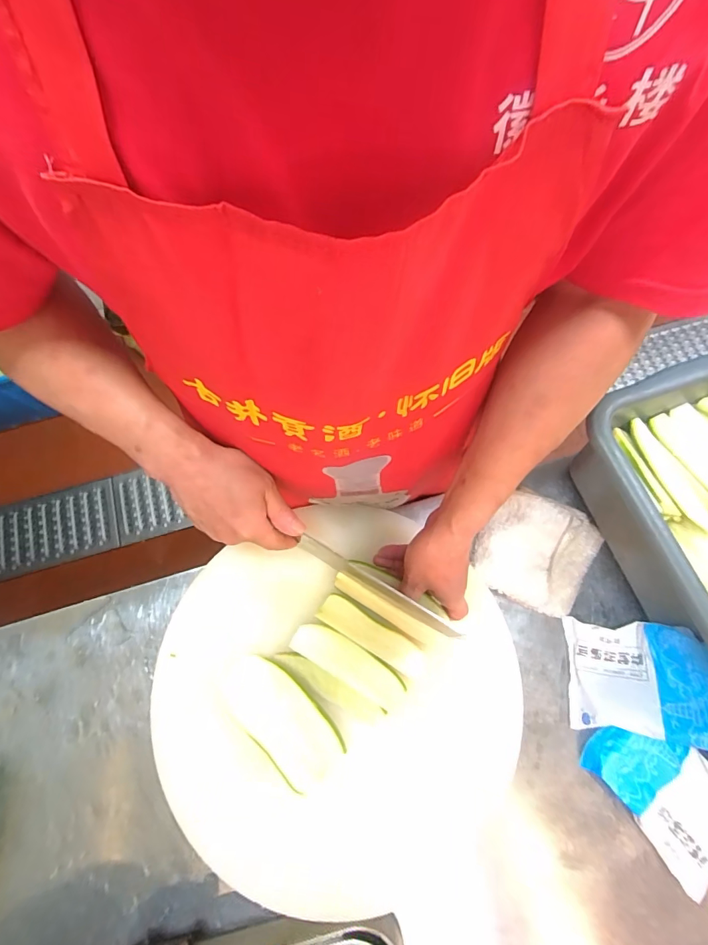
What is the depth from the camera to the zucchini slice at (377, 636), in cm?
49.4
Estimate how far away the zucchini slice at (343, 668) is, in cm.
48.5
